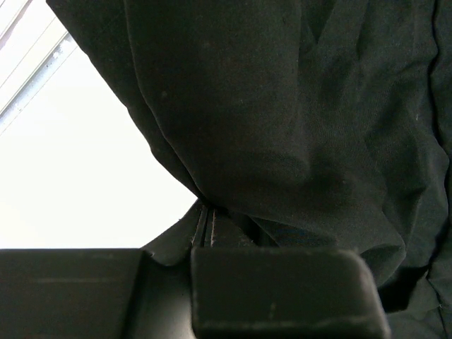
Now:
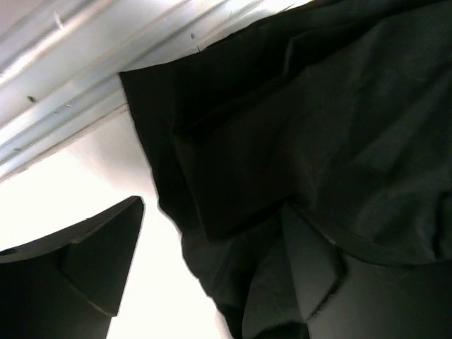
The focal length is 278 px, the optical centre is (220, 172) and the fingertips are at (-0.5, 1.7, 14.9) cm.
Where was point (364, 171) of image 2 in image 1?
[332, 54]
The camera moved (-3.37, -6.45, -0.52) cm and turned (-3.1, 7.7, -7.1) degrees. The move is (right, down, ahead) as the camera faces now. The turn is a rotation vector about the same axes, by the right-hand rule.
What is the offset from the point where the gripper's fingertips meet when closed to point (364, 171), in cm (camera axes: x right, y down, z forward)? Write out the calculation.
In image 1: (332, 54)
Lens distortion: small
Without the rotation = (332, 54) rotated by (3.1, -7.7, 7.1) degrees = (307, 54)
Parallax in y = 54 - 171 = -117 px
Pixels from centre = 54 - 172 = -118 px
Depth = (focal length × move down - pixels from centre × move ahead) / parallax = (278 × (-6.45) - (-118) × (-0.52)) / (-117) = (-1793.1 - 61.36) / (-117) = -1854.46 / (-117) = 15.9 cm
Right of the camera = (x - centre x) × depth / focal length = (364 - 220) × 15.9 / 278 = 8.2 cm
Down from the camera = (y - centre y) × depth / focal length = (171 - 172) × 15.9 / 278 = -0.1 cm
Offset = (right, down, depth) - fingertips = (8.2, -0.1, 15.9) - (-0.5, 1.7, 14.9) = (8.7, -1.8, 1.0) cm
Between the fingers? no
